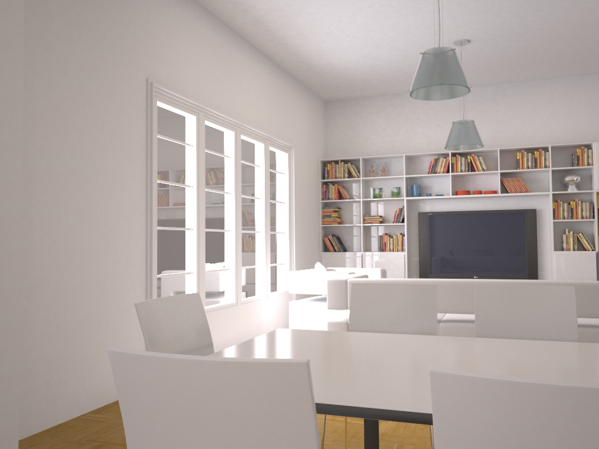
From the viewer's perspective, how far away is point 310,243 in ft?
27.4

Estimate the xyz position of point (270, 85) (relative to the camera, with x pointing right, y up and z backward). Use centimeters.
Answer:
(-37, 175, -703)

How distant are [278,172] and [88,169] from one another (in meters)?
3.63

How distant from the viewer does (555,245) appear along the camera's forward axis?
789cm

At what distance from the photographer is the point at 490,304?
2.87 m

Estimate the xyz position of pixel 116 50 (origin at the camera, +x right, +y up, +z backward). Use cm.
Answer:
(-139, 132, -423)

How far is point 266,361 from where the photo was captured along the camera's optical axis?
108 cm

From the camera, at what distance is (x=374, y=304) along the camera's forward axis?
3.08 metres

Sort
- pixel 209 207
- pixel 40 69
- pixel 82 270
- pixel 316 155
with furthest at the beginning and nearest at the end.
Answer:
pixel 316 155, pixel 209 207, pixel 82 270, pixel 40 69

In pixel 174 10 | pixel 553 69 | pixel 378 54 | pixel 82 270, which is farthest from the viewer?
pixel 553 69

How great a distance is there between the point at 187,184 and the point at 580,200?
5.60m

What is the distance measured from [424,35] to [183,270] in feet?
12.4

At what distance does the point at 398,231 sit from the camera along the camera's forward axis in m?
8.67

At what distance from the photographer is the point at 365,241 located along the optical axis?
874cm

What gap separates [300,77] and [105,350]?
5.04 metres

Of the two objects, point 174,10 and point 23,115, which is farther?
point 174,10

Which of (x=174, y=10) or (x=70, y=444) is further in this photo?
(x=174, y=10)

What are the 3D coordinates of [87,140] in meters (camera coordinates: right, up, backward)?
(-1.49, 0.59, -3.92)

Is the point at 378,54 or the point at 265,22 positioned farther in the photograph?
the point at 378,54

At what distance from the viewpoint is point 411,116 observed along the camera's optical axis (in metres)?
8.74

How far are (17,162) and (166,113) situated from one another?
1.95 metres

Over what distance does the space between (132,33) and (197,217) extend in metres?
1.74

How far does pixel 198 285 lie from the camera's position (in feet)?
17.4
